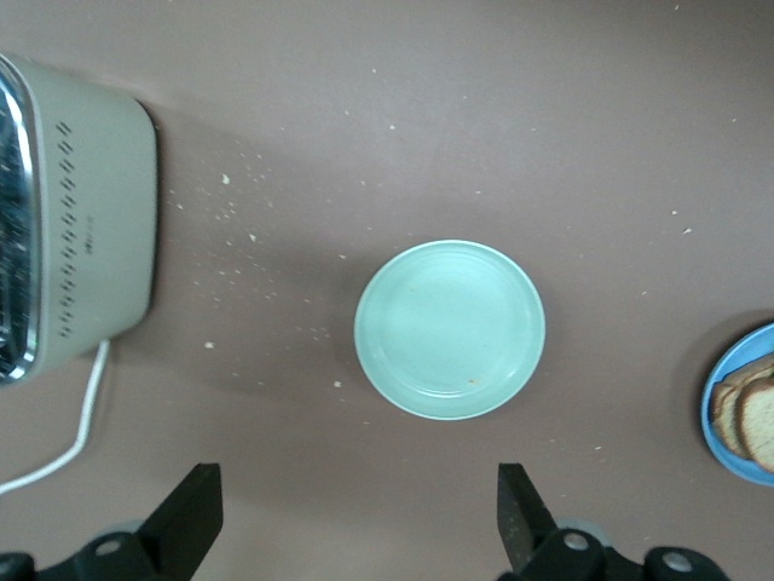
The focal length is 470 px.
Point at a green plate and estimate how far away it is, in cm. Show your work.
Position in the image: (450, 320)
Opposite edges: (354, 329), (544, 329)
Apparent size = 544 - 354 = 190 px
Physical size ~ 20.2 cm
Distance from the camera = focal length * physical size / apparent size = 470 * 20.2 / 190 = 50.0 cm
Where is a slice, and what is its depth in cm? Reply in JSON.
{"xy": [756, 398], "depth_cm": 49.9}
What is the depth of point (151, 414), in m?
0.553
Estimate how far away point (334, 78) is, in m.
0.463
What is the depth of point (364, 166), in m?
0.482
